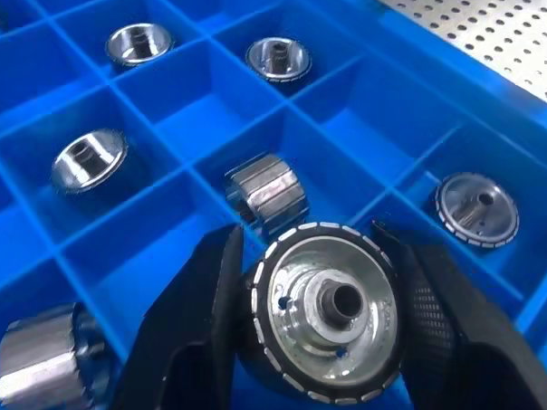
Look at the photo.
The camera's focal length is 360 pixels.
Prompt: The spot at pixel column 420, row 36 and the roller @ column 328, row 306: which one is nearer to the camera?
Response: The roller @ column 328, row 306 is closer to the camera.

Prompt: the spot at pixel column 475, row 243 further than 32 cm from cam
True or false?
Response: false

